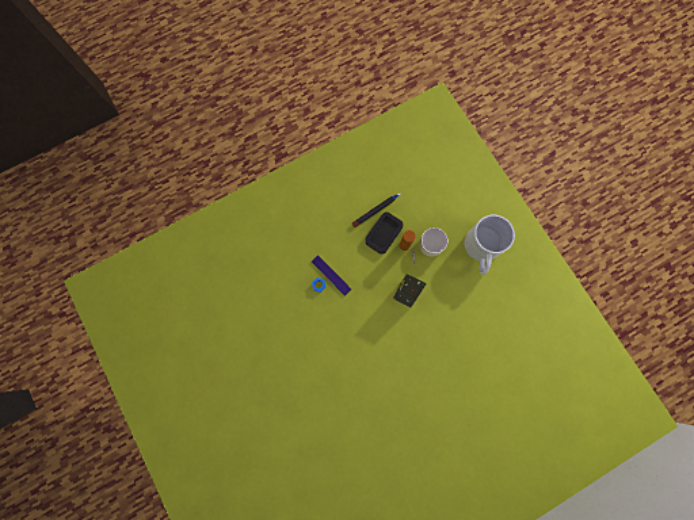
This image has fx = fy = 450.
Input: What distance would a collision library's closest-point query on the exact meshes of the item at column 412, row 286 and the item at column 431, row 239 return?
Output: 72 mm
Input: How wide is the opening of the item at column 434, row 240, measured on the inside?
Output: 52 mm
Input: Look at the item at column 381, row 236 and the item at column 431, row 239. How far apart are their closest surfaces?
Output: 44 mm
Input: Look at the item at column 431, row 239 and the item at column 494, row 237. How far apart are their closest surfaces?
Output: 44 mm
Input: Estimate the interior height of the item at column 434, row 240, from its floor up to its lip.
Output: 38 mm
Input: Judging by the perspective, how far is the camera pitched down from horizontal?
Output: 78°
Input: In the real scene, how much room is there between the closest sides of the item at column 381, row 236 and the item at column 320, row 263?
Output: 89 mm
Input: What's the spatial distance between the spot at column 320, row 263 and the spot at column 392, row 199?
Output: 205 mm
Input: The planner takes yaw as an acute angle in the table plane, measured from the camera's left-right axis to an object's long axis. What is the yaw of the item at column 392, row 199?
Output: 35°
